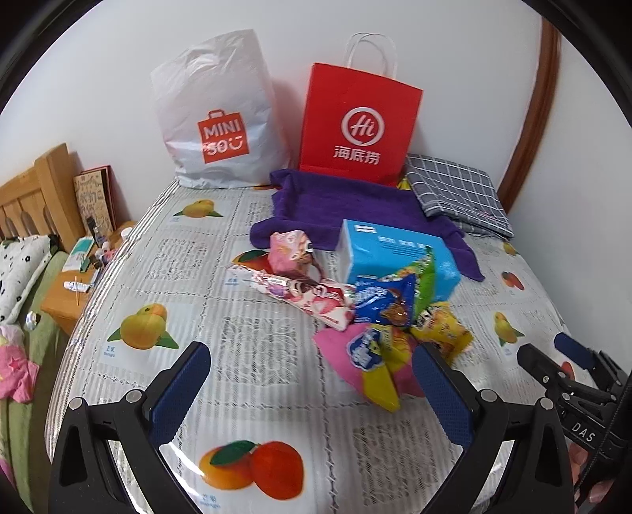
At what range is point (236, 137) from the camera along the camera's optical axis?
0.383m

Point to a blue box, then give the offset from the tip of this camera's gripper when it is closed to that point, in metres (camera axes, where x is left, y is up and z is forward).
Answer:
(395, 253), offset (-0.099, 0.059, 0.142)

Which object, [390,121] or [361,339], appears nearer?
[361,339]

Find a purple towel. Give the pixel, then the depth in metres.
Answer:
(336, 202), 0.463 metres

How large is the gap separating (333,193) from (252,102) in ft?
0.806

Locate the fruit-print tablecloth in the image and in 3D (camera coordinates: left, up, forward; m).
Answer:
(245,340), at (0.066, -0.066, 0.232)

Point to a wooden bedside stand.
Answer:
[67, 301]

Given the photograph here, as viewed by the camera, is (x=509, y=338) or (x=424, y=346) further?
(x=509, y=338)

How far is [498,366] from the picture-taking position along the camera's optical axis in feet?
0.773

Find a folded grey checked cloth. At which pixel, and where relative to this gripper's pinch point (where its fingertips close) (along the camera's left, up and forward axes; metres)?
(458, 190), offset (-0.393, 0.259, 0.401)

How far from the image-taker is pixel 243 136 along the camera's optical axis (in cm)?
38.3

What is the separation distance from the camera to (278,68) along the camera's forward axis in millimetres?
390

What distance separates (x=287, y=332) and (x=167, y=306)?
141mm

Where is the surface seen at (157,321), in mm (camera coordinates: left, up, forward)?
(168, -51, 224)

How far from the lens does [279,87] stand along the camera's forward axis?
1.392 ft

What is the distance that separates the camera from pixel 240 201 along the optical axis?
0.422 m

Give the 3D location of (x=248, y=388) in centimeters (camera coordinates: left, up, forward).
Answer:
(5.6, -10.1, 19.5)

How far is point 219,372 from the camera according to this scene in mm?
200

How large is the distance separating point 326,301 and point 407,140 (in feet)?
1.350

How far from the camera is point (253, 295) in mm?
276

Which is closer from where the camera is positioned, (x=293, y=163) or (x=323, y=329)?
(x=323, y=329)

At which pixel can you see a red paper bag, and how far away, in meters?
[360,123], 0.404 meters

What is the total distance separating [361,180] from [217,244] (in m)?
0.331
